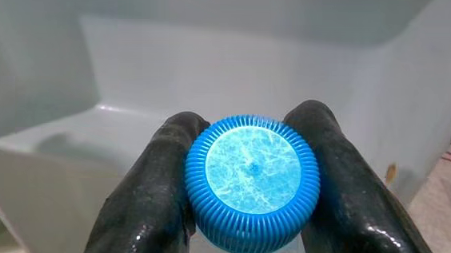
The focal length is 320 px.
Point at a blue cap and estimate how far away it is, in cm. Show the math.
Position in the image: (253, 178)
Opposite edges: (236, 116), (270, 252)
Span in the image = √((270 − 236)² + (252 − 116)²) = 140 px
Actual span ≈ 3.1 cm
Depth = focal length × actual span / span in the image = 320 × 3.1 / 140 = 7.1 cm
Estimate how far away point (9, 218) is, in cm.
35.4
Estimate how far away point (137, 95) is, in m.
0.311
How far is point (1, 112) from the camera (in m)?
0.301
